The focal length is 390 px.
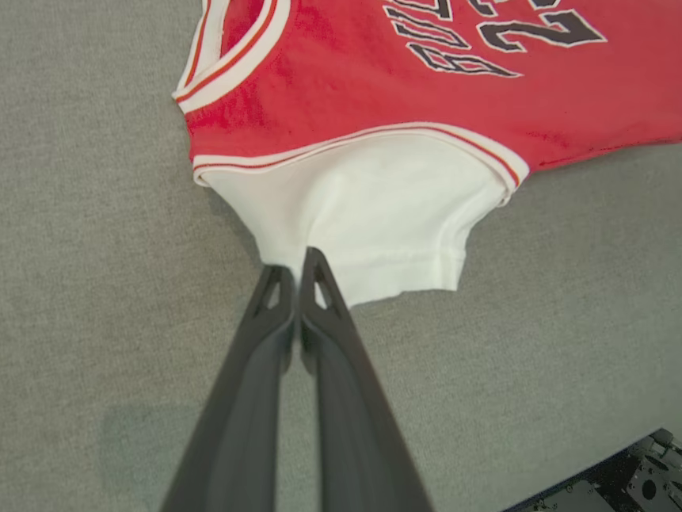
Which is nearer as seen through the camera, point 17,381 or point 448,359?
point 17,381

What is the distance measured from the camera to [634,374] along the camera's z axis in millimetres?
319

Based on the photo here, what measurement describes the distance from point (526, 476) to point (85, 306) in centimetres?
31.0

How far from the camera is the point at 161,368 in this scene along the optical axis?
0.691 feet

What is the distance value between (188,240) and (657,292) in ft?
1.153

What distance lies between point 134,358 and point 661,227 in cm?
39.8

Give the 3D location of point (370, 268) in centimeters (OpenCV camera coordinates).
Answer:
(1.1, 0.4, 15.1)

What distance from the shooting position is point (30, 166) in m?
0.202

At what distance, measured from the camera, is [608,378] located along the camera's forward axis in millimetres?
310

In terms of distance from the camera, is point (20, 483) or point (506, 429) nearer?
point (20, 483)

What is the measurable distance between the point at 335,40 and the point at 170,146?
12.4cm

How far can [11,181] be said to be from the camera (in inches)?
7.78

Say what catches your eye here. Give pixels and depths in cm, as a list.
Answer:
- white sleeve (379,218): 15.4 cm

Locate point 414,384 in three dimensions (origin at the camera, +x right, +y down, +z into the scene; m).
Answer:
(0.046, 0.081, 0.257)

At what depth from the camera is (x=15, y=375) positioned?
18.8cm

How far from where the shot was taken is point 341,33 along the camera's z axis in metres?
0.241

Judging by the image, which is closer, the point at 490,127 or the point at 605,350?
the point at 490,127

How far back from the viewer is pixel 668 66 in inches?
11.57
